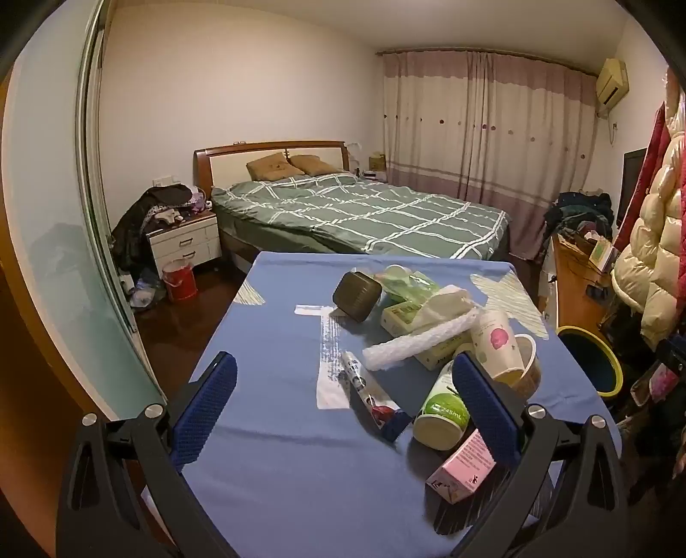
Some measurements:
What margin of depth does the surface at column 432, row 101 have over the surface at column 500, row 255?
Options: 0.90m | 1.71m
0.90m
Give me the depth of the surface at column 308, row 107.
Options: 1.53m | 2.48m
2.48m
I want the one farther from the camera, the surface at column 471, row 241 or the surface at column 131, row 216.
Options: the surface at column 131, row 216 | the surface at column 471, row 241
the surface at column 131, row 216
